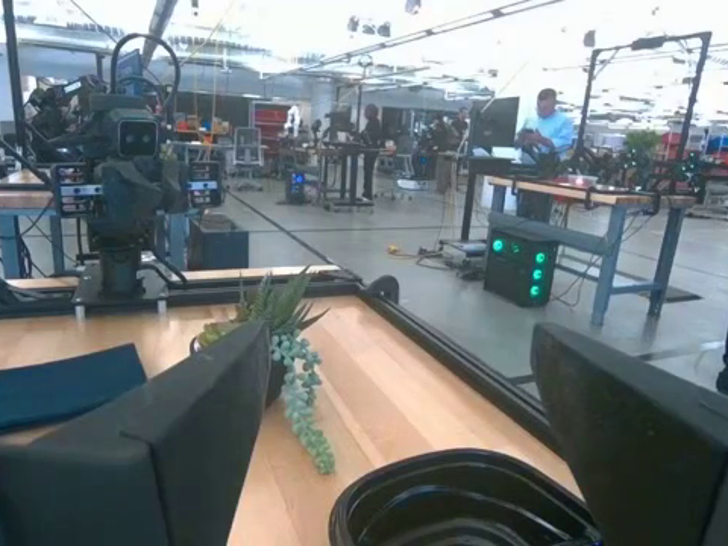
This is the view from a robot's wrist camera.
| distance from camera to the spot at (87, 120) | 0.57 m |
| distance from camera to the spot at (293, 199) | 4.68 m |
| distance from camera to the spot at (630, 508) | 0.07 m |
| distance from camera to the spot at (254, 93) | 4.38 m |
| distance from camera to the spot at (264, 52) | 4.28 m |
